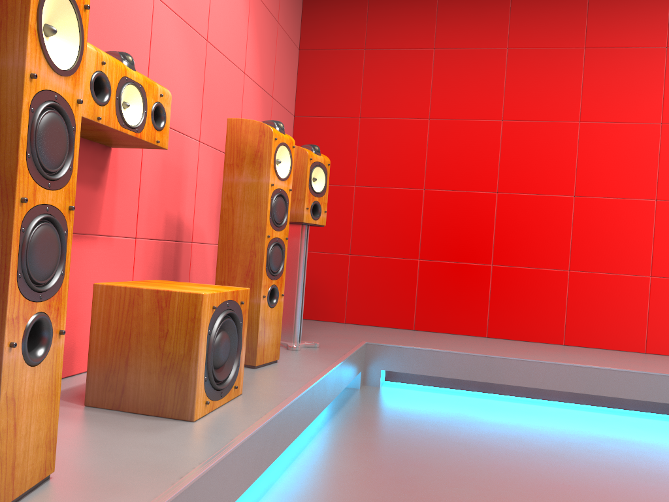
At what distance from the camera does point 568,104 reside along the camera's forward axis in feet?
12.8

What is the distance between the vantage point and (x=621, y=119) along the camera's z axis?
3827 millimetres

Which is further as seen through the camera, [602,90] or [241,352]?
[602,90]

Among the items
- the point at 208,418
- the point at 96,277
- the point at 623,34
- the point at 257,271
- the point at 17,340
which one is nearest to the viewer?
the point at 17,340

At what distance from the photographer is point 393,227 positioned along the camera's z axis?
4.14m

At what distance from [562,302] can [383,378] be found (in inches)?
54.2

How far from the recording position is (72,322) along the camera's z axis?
202 cm

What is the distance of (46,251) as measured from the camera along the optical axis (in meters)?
1.07

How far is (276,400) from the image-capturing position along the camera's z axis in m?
1.91

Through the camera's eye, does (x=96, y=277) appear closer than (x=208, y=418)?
No

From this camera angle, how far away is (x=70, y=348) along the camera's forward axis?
2.01 m

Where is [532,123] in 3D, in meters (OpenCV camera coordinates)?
(1.35, -0.87, 3.95)

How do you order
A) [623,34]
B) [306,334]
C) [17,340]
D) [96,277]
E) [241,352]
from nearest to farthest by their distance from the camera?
[17,340]
[241,352]
[96,277]
[306,334]
[623,34]

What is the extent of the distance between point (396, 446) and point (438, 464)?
0.73 feet

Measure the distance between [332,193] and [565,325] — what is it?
1848mm

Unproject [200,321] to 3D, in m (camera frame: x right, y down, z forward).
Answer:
(-0.37, 0.20, 1.61)

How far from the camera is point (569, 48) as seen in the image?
12.8 feet

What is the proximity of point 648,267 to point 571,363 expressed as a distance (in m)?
1.13

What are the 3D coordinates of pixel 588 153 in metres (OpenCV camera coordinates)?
(1.69, -0.65, 3.87)

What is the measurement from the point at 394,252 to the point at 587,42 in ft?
6.25

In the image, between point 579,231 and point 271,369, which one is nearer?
point 271,369

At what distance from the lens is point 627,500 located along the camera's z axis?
1.93 meters

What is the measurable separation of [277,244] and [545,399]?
1.90 metres
